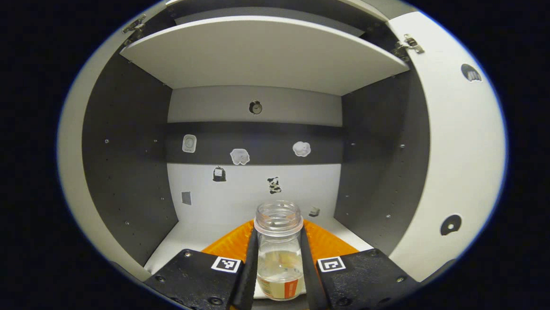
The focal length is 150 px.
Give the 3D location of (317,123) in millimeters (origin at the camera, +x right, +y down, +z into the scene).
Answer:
(106, -91, 362)

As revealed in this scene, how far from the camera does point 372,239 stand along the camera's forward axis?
0.233 m

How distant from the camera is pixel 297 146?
14.20 inches

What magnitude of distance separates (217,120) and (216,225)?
0.317 metres

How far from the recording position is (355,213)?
0.315 metres

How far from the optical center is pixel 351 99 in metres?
0.333

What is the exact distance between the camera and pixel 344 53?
175mm

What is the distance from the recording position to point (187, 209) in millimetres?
338

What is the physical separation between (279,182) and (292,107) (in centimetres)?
20.8

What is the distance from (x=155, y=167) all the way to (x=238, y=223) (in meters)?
0.267

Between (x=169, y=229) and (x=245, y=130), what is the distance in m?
0.360

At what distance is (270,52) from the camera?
192mm

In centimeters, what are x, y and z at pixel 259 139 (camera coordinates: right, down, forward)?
(-3.5, -4.0, 34.5)

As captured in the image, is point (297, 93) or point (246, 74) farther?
point (297, 93)

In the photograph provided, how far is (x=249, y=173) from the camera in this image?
1.154ft

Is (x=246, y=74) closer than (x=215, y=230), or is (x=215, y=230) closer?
(x=246, y=74)

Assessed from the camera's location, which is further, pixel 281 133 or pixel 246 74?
pixel 281 133
